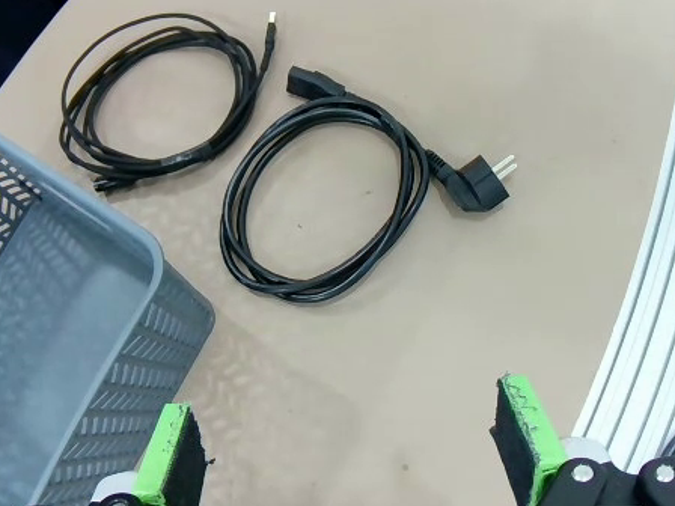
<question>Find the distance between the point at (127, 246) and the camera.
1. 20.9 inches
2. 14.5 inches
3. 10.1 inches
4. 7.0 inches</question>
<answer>2</answer>
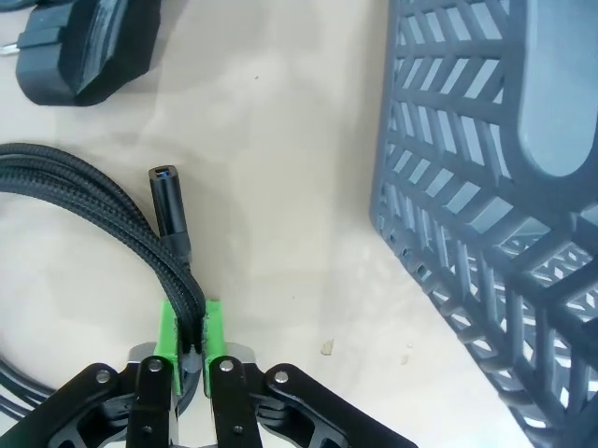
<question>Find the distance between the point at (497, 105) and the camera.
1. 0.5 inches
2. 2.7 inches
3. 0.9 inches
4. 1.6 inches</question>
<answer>2</answer>
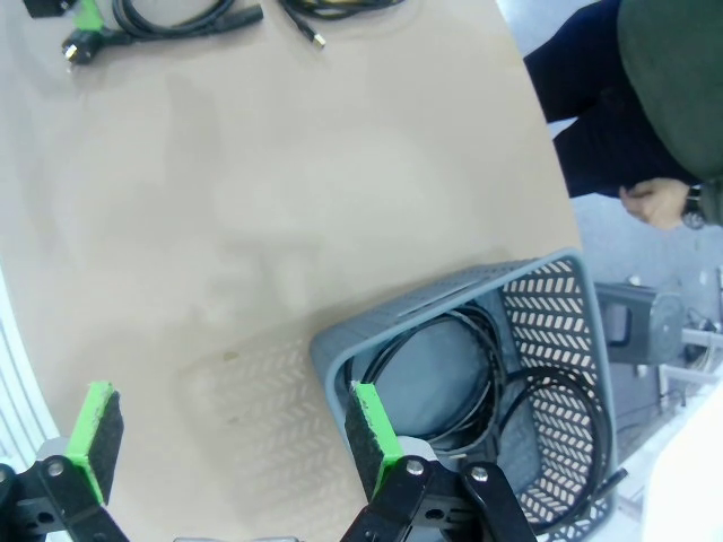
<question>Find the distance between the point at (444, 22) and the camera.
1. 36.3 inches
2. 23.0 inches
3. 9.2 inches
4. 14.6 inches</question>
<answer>4</answer>
